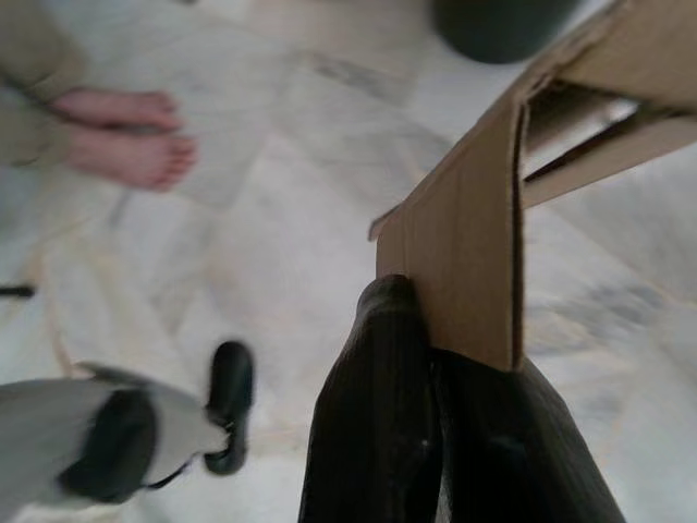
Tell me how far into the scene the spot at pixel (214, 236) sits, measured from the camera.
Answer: ~28.9 inches
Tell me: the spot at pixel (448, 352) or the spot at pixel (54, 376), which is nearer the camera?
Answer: The spot at pixel (448, 352)
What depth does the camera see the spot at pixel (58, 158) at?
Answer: ~29.2 inches
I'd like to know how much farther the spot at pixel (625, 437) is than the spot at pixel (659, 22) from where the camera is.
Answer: ~21.4 inches
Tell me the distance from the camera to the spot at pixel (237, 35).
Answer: ~32.3 inches
